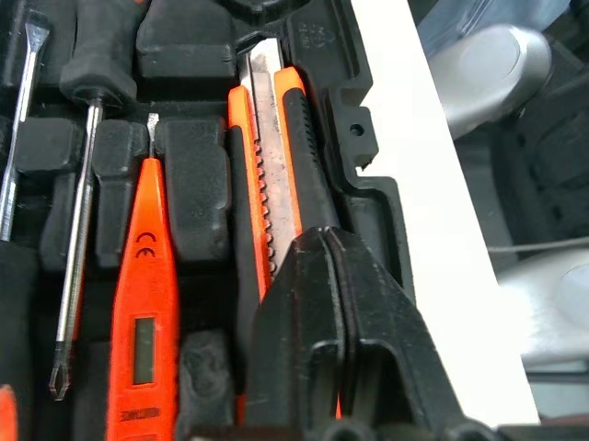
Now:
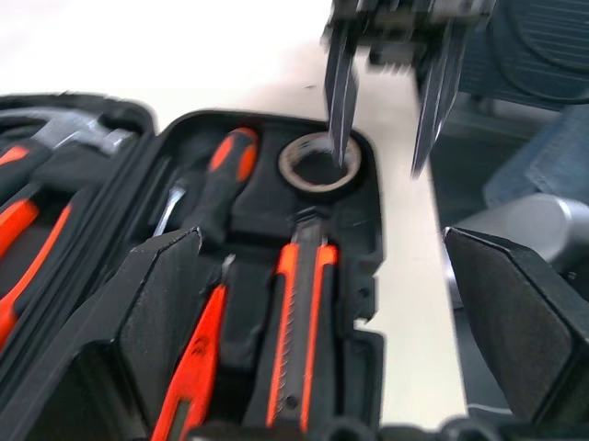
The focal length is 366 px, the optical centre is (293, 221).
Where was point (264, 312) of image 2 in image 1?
[226, 180]
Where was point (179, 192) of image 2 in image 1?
[42, 28]
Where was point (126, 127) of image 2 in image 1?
out of view
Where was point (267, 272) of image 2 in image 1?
[214, 127]
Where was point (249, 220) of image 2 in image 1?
[169, 59]
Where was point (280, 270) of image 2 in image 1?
[233, 122]
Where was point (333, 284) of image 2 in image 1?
[310, 127]
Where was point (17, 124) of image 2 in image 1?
out of view
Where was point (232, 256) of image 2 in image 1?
[155, 116]
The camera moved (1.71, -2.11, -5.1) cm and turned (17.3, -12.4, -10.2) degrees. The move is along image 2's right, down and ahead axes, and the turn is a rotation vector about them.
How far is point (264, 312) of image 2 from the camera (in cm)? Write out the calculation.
Match in image 1: (226, 180)
Lens distortion: small
With the camera's turn undone = (226, 180) rotated by (-17.3, 12.4, 10.2) degrees = (304, 287)
Disparity in x = 304 - 264 = 40 px
Pixels from centre = 304 - 293 = 11 px
Depth = (focal length * move right - pixels from centre * move ahead) / disparity = (366 * 1.71 - 11 * (-5.1)) / 40 = (625.86 - (-56.1)) / 40 = 681.96 / 40 = 17.0 cm
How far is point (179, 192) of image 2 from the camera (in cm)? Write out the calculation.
Match in image 1: (42, 28)
Lens distortion: small
With the camera's turn undone = (42, 28) rotated by (-17.3, 12.4, 10.2) degrees = (185, 138)
Disparity in y = 138 - 192 = -54 px
Pixels from centre = 138 - 221 = -83 px
Depth = (focal length * move down - pixels from centre * move ahead) / disparity = (366 * (-2.11) - (-83) * (-5.1)) / (-54) = (-772.26 - 423.3) / (-54) = -1195.56 / (-54) = 22.1 cm
